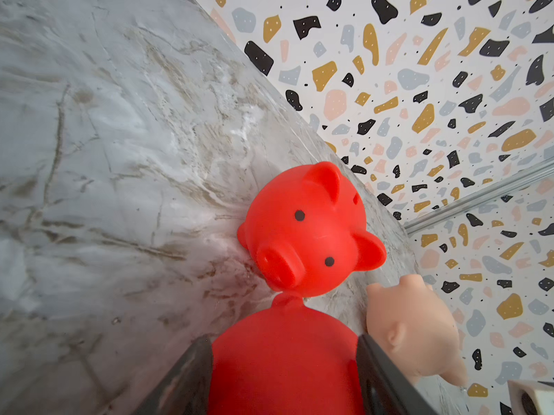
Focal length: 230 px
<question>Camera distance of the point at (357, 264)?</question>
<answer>0.172 metres</answer>
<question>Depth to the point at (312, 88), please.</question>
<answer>0.483 metres</answer>
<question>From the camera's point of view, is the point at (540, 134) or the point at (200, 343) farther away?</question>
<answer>the point at (540, 134)</answer>
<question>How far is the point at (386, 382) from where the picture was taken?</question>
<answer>0.062 metres</answer>
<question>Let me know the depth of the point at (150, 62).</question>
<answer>0.238 metres</answer>
